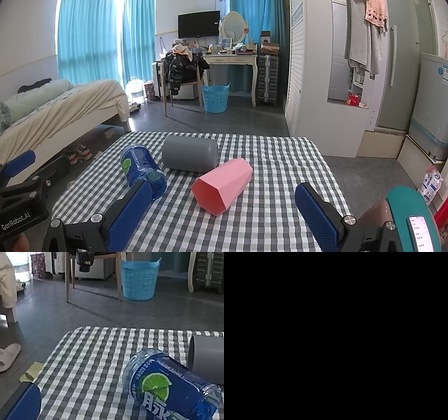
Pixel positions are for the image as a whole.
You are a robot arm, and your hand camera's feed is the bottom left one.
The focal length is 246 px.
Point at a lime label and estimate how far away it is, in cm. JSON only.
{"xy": [172, 395], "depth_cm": 24.8}
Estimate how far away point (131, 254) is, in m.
2.72
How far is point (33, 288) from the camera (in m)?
2.36
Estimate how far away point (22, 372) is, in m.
1.12
